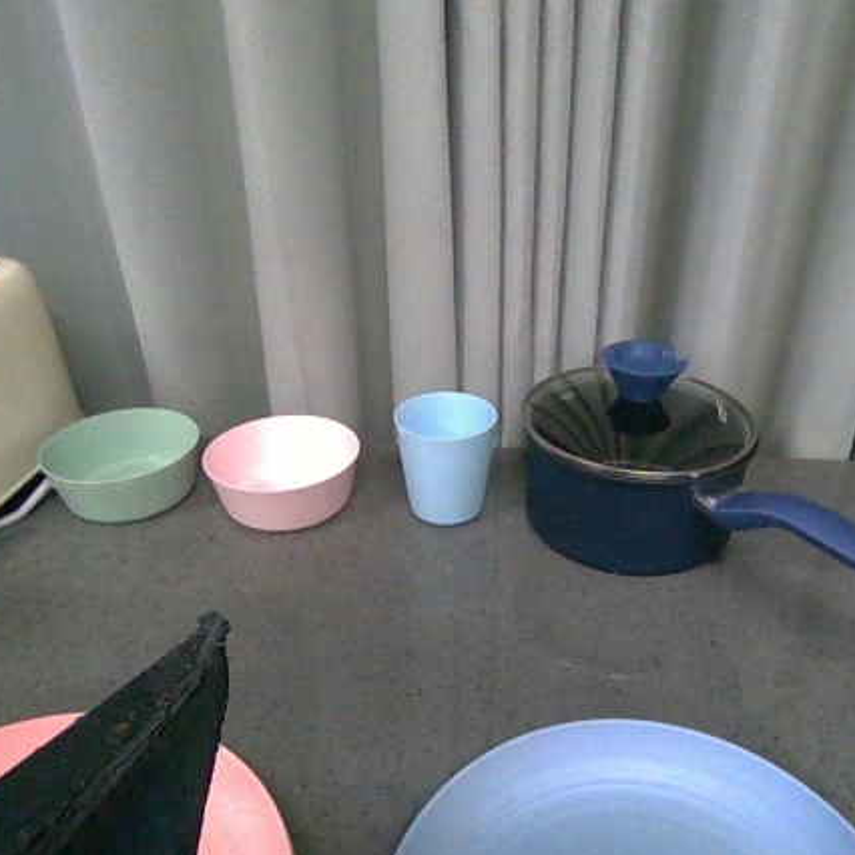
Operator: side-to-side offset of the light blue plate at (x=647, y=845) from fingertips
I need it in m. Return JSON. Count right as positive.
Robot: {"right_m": 0.067}
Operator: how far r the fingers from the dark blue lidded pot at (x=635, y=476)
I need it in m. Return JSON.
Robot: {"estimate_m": 0.414}
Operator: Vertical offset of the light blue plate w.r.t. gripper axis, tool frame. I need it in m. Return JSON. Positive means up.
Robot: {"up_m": -0.267}
